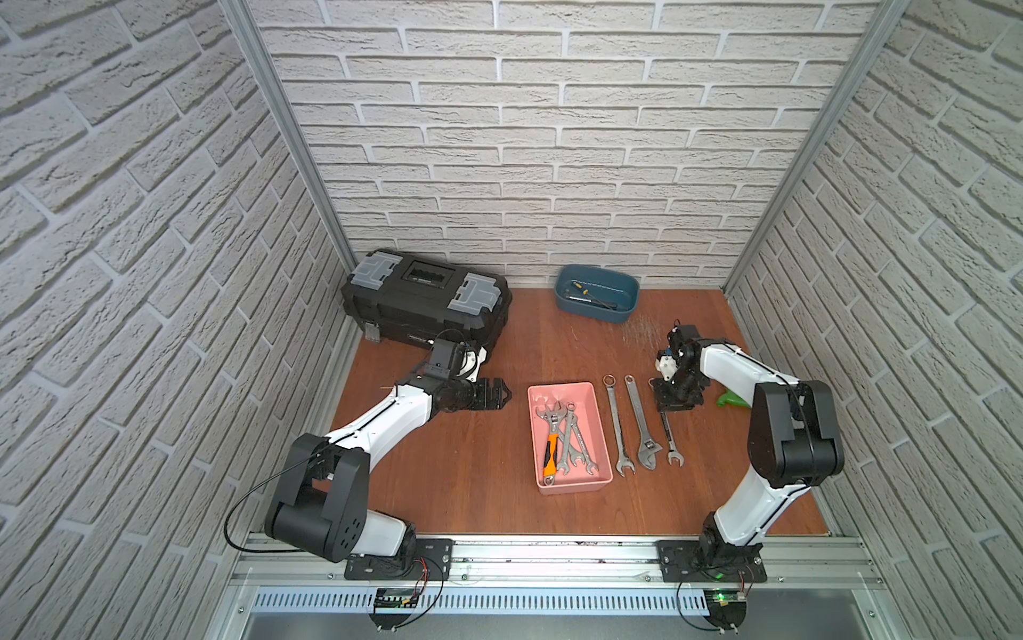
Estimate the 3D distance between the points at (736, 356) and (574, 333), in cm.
52.4
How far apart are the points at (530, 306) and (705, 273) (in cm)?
57.2
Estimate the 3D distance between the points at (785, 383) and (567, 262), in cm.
75.9
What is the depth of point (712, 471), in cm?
87.8
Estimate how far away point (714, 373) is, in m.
0.67
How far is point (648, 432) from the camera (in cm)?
92.6
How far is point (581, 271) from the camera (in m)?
1.19
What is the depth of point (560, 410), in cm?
94.7
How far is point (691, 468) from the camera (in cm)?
87.5
